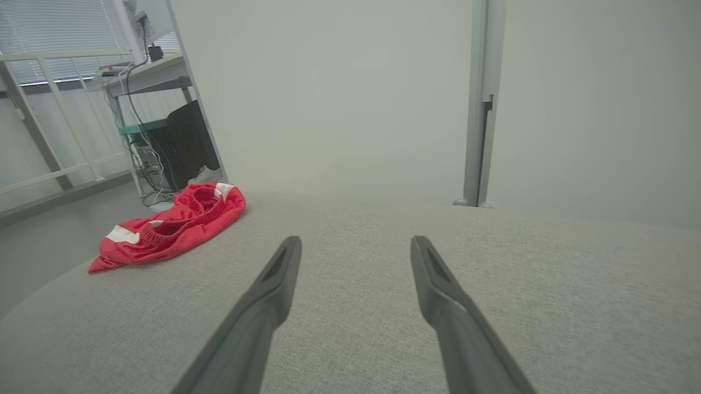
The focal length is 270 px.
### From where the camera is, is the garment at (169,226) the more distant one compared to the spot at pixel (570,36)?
no

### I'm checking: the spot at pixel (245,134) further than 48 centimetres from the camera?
yes

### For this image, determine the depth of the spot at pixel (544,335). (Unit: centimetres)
It's about 19.8 centimetres away.

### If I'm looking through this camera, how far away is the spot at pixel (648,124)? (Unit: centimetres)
The depth is 48.5 centimetres.

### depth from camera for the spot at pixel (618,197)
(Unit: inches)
22.0 inches.

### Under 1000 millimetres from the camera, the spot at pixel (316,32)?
yes

